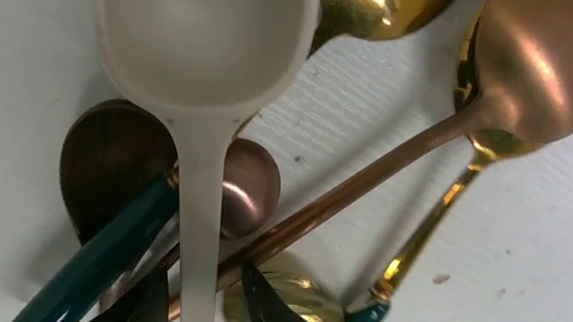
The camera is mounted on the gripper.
If the left and right halves of the photo were swapped, would the teal handle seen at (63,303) end up in the right half?
Answer: Yes
If the camera turned toward the teal handle and badly overshot, from which edge of the view would the teal handle leave, right or left?
Answer: Right
